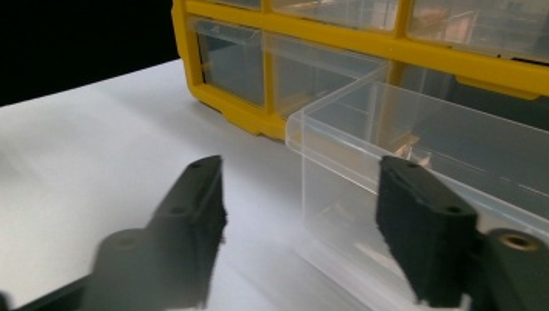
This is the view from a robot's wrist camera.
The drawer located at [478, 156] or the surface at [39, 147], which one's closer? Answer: The drawer located at [478, 156].
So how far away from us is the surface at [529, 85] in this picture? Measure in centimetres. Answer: 16.2 cm.
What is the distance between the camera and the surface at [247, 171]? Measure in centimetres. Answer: 29.6 cm.
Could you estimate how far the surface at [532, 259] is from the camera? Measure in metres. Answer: 0.063 m.
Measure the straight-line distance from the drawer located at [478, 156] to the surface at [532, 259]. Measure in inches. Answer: 6.4 in.
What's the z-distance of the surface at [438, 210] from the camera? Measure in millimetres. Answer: 73 mm.
